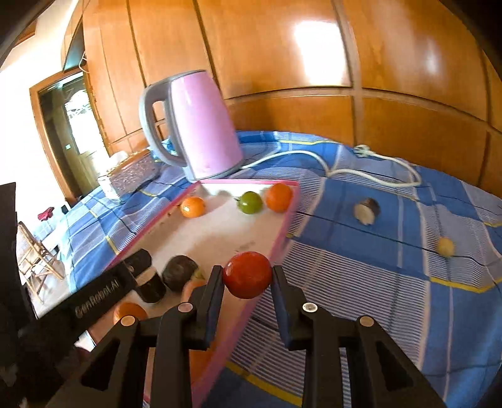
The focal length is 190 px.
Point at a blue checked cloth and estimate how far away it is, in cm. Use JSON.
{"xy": [384, 262], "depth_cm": 16.9}
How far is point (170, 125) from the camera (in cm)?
32.9
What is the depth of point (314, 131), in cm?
42.7
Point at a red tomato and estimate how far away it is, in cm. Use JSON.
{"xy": [248, 272], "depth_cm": 10.6}
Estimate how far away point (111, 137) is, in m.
1.031
